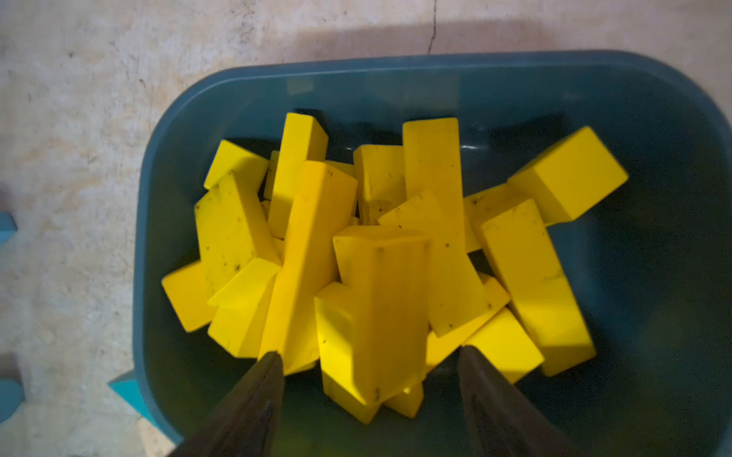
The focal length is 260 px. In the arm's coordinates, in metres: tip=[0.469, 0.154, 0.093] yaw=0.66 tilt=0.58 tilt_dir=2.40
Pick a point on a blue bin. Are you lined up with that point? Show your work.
Blue bin: pixel (646, 251)
Spot straight below the gripper: (370, 366)
Error right in the picture ≈ 0.127 m
Error up in the picture ≈ 0.043 m
Picture right, in the arm's axes = (cos(yaw), sin(yaw)) = (cos(0.66), sin(0.66)) = (0.790, 0.613)
Picture up, in the arm's axes = (-sin(yaw), cos(yaw)) = (-0.613, 0.790)
Move = error right × picture right + error up × picture up = 0.127 × (0.790, 0.613) + 0.043 × (-0.613, 0.790) = (0.074, 0.112) m
Target = tip + move = (0.469, 0.154) + (0.074, 0.112) = (0.543, 0.266) m
Length of the move = √(0.074² + 0.112²) = 0.134 m
Lined up (within 0.02 m)? 0.134 ≥ 0.02, so no
